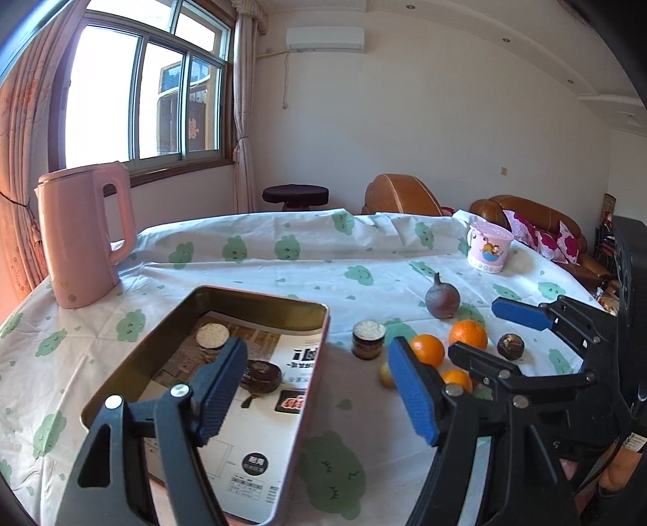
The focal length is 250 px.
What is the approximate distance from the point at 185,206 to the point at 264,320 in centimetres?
163.8

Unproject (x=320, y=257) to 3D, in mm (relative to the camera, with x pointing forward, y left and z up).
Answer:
(432, -7, 35)

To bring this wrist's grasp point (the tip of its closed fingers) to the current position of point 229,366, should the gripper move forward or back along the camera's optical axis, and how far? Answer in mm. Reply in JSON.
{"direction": "back", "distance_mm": 38}

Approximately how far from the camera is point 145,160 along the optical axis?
1094 millimetres

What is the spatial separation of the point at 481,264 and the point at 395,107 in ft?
7.64

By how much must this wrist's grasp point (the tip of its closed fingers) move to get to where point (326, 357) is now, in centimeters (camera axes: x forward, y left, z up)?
(9.9, -1.0, -4.2)

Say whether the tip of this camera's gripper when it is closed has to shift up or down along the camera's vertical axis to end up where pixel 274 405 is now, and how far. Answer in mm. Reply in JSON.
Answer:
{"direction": "down", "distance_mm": 70}

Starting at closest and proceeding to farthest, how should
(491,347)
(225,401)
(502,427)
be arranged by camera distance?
(502,427), (225,401), (491,347)

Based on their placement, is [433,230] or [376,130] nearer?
[433,230]

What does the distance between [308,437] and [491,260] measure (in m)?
0.46

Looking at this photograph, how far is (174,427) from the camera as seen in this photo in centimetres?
5.4

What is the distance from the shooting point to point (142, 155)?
1.11 m

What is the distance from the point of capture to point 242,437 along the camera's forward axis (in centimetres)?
15.2

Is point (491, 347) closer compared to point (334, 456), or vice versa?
point (334, 456)

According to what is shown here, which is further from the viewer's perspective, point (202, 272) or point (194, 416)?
point (202, 272)

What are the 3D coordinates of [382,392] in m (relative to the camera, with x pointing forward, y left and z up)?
(0.197, -0.058, -0.102)

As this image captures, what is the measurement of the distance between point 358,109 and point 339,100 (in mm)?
210

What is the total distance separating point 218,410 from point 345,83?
107.52 inches

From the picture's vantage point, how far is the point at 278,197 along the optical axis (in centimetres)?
201.1

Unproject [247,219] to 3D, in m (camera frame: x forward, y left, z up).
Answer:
(0.442, 0.129, 0.108)

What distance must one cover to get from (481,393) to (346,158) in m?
2.48

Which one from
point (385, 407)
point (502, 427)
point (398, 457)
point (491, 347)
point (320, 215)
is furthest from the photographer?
point (320, 215)

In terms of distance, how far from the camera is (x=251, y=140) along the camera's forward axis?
2244mm

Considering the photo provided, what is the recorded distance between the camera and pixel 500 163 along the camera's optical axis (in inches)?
79.04

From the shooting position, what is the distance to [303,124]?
7.112 feet

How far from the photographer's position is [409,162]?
2221mm

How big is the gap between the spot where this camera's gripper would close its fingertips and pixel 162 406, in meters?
0.09
